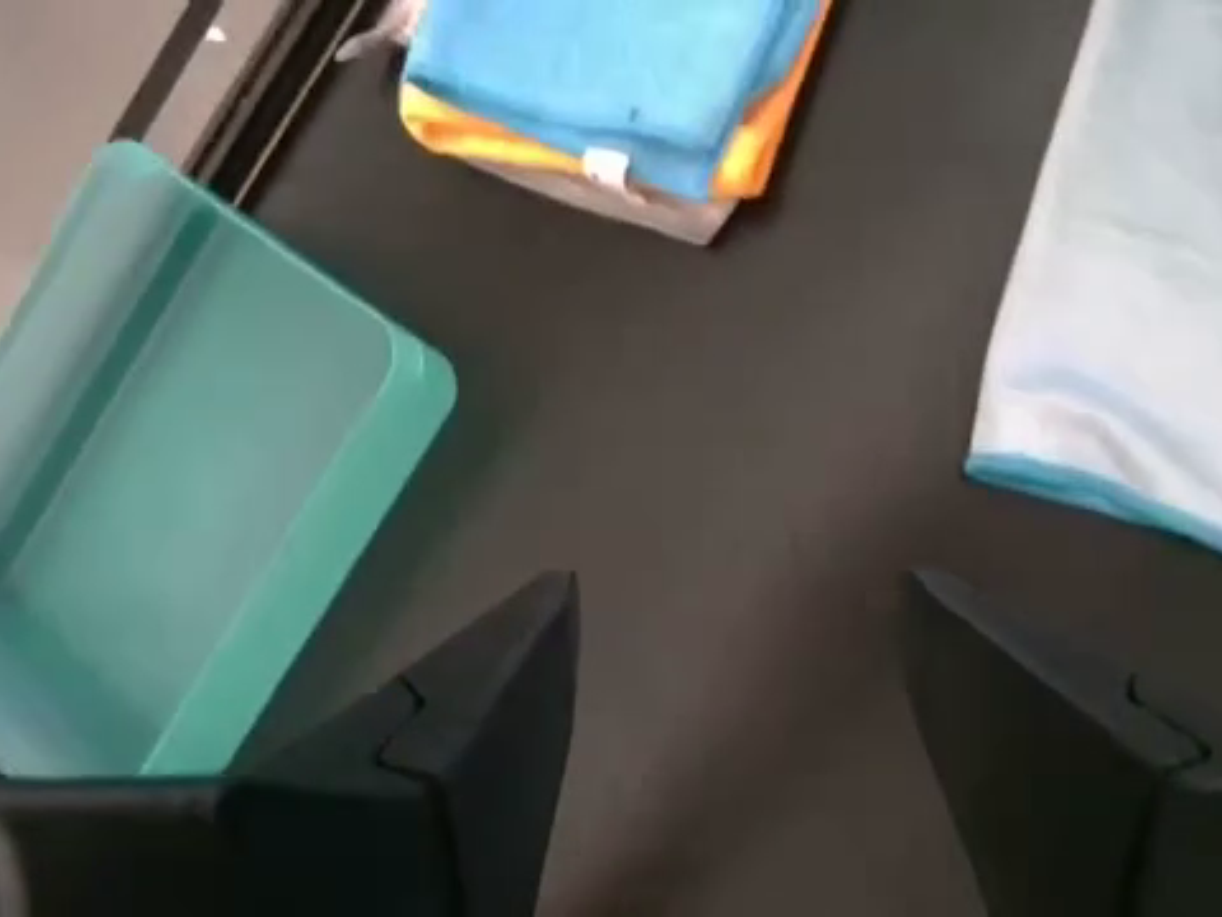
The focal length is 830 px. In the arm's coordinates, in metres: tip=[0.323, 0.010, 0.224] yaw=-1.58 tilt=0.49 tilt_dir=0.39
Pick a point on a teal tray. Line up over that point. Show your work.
Teal tray: at (143, 500)
Spot straight below the gripper: (811, 569)
Error right in the picture ≈ -0.336 m
Error up in the picture ≈ 0.032 m
Picture right, in the arm's axes = (cos(yaw), sin(yaw)) = (cos(-1.58), sin(-1.58)) = (-0.009, -1.000)
Picture up, in the arm's axes = (-sin(yaw), cos(yaw)) = (1.000, -0.009)
Move = error right · picture right + error up · picture up = -0.336 · (-0.009, -1.000) + 0.032 · (1.000, -0.009) = (0.035, 0.336) m
Target = tip + move = (0.323, 0.010) + (0.035, 0.336) = (0.358, 0.346) m
Distance to move = √(0.035² + 0.336²) = 0.338 m
Lined up to begin with (within 0.02 m)? 0.338 ≥ 0.02, so no
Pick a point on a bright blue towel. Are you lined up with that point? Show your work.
Bright blue towel: at (630, 77)
Spot straight below the gripper: (811, 569)
Error right in the picture ≈ -0.066 m
Error up in the picture ≈ 0.194 m
Picture right, in the arm's axes = (cos(yaw), sin(yaw)) = (cos(-1.58), sin(-1.58)) = (-0.009, -1.000)
Picture up, in the arm's axes = (-sin(yaw), cos(yaw)) = (1.000, -0.009)
Move = error right · picture right + error up · picture up = -0.066 · (-0.009, -1.000) + 0.194 · (1.000, -0.009) = (0.195, 0.064) m
Target = tip + move = (0.323, 0.010) + (0.195, 0.064) = (0.518, 0.074) m
Distance to move = √(0.195² + 0.064²) = 0.205 m
Lined up (within 0.02 m)? 0.205 ≥ 0.02, so no
